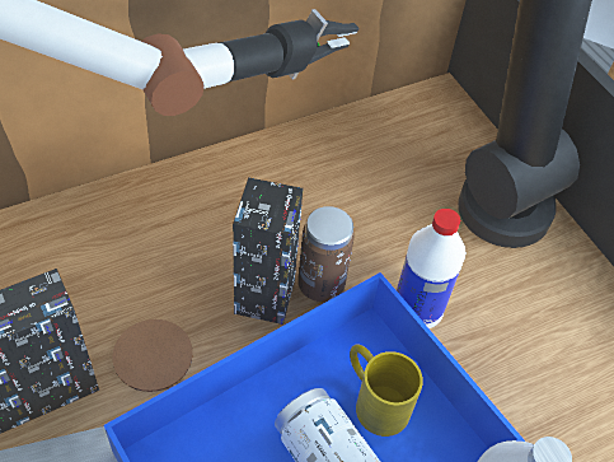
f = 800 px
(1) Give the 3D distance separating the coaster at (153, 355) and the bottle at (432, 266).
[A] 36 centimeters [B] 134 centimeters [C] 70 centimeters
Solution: [A] 36 centimeters
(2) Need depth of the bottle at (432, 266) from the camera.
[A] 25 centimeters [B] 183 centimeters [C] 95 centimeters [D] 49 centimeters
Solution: [C] 95 centimeters
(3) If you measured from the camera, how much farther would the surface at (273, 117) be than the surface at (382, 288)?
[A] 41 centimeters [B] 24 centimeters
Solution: [B] 24 centimeters
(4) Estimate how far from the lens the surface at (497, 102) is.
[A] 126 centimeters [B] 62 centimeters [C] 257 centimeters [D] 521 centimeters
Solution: [A] 126 centimeters
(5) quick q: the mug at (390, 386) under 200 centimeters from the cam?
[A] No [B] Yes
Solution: [B] Yes
